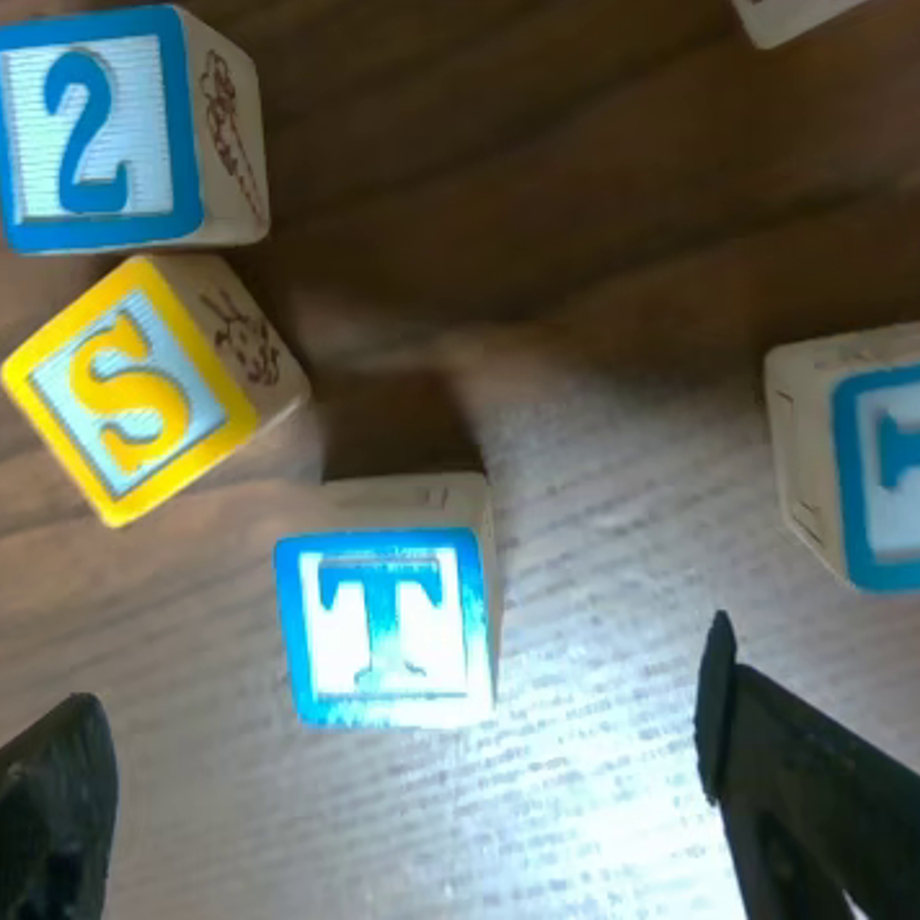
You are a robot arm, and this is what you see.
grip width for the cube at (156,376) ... 4.0cm.
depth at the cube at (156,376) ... 12.0cm.
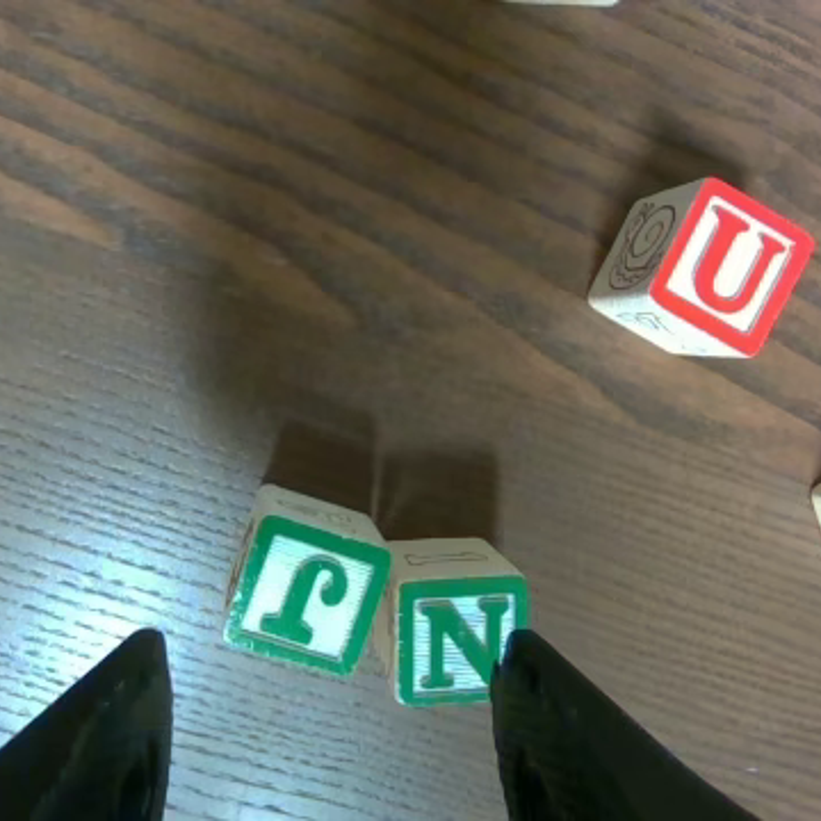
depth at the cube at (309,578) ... 15.7cm.
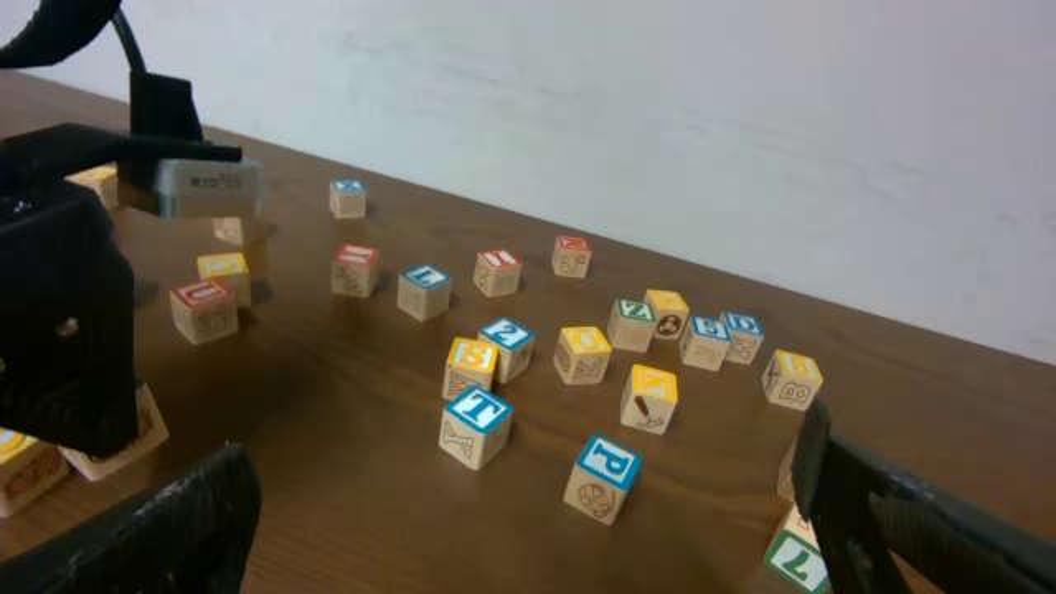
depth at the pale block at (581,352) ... 37.5cm.
